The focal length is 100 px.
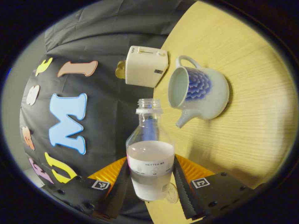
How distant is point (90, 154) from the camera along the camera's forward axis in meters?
0.430

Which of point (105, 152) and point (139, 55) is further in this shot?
point (105, 152)

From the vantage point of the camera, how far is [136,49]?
293 mm

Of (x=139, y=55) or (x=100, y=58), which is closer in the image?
(x=139, y=55)

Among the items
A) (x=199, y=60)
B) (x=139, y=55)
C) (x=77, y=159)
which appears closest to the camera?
(x=199, y=60)

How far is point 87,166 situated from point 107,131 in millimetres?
287

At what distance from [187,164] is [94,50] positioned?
0.781 m

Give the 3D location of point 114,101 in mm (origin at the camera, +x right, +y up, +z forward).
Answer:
(-177, 58, 475)

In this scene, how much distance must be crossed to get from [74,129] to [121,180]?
511 millimetres

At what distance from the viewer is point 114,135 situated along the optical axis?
0.479 metres

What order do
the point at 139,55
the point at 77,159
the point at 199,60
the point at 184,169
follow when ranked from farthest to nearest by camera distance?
the point at 77,159
the point at 139,55
the point at 199,60
the point at 184,169

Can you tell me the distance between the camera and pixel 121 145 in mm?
477

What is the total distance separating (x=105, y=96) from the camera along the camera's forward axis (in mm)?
459

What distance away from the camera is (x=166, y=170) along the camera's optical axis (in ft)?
0.319

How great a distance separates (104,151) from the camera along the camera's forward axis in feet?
1.486

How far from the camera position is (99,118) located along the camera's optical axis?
1.531ft

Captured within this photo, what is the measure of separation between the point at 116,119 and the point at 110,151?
0.655 ft

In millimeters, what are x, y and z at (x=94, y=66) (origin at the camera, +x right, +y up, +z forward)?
(-309, 294, 452)

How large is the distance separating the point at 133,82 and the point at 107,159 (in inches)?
19.18

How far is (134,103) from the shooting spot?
50.8 cm

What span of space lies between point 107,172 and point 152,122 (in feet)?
0.283

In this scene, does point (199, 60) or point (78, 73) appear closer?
point (199, 60)

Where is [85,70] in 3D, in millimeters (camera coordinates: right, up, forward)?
(-368, 280, 444)
